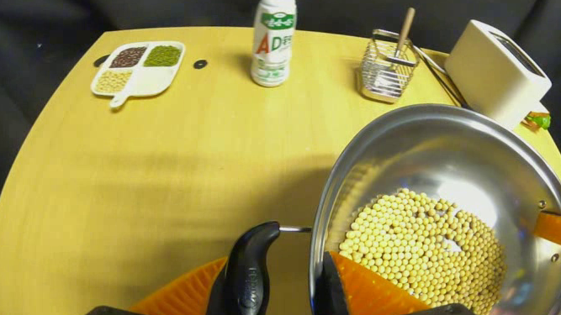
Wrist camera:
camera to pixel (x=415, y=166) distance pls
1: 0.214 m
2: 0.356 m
1

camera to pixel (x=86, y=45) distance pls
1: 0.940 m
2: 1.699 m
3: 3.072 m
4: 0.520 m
4

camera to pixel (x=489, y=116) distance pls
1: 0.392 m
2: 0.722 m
1

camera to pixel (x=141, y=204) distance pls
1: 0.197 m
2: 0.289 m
2

